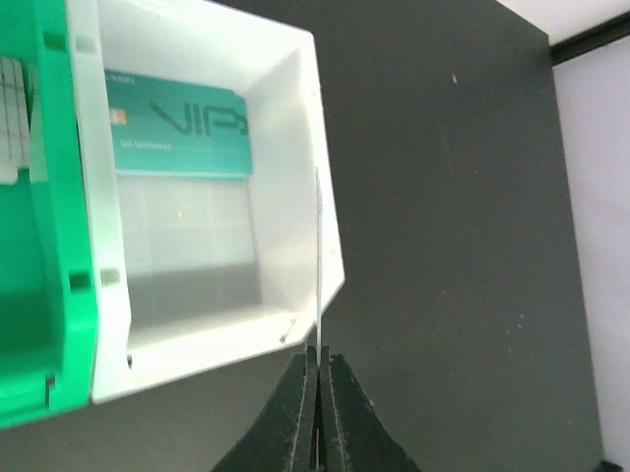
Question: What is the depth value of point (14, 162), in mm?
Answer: 183 millimetres.

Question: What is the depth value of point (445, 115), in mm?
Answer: 428 millimetres.

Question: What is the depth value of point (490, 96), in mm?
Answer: 496 millimetres.

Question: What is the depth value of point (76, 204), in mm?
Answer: 139 millimetres.

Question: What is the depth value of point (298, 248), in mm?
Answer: 231 millimetres.

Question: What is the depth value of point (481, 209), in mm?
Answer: 453 millimetres.

